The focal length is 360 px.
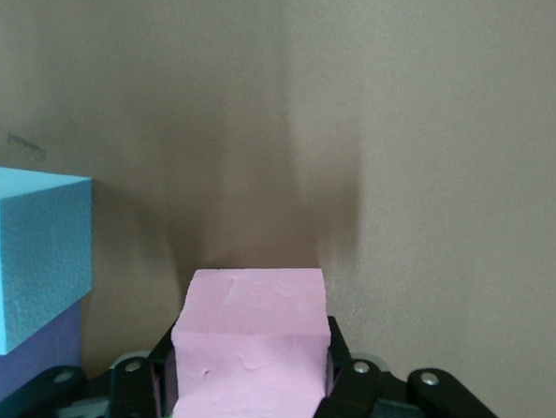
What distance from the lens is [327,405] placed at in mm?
89

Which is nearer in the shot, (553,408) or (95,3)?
(95,3)

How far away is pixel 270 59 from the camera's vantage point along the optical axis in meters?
0.162

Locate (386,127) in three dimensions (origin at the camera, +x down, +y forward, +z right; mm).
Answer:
(-37, 166, 50)

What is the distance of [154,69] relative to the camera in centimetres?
16.6

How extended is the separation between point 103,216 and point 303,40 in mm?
128

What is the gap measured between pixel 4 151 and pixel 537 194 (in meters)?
0.257

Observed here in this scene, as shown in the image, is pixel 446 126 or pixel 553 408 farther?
pixel 553 408

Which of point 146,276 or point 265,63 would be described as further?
point 146,276

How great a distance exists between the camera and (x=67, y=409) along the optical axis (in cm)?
10.0

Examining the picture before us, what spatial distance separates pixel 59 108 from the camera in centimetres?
17.1

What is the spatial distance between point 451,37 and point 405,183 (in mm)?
66

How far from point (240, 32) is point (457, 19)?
3.72 inches

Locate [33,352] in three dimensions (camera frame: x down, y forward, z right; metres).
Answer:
(0.063, 0.158, -0.107)

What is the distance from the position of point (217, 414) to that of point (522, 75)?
7.47 inches

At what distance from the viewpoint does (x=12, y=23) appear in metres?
0.164

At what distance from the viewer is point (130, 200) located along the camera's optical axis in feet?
0.585

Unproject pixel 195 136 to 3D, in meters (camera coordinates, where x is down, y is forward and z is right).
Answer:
(-0.034, 0.171, -0.039)

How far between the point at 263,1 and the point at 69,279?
0.502 feet

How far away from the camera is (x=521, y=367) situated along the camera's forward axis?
0.187 metres

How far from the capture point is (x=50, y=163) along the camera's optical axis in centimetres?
17.6
